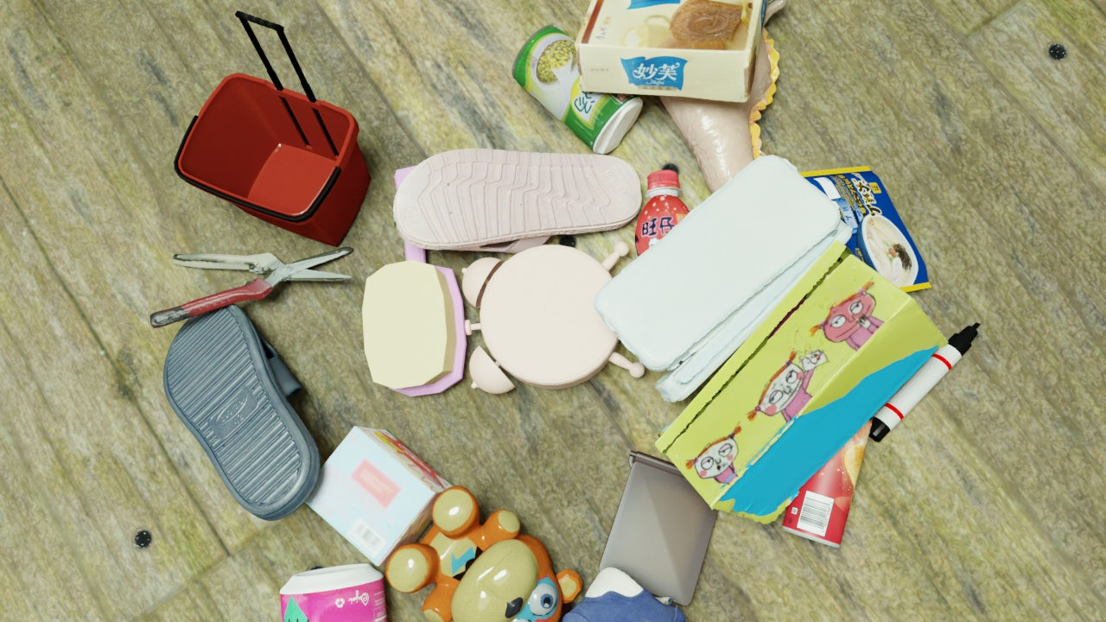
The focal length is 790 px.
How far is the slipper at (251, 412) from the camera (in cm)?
72.8
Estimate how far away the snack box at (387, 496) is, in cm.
70.5
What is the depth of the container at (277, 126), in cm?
71.5
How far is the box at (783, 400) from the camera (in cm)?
64.6
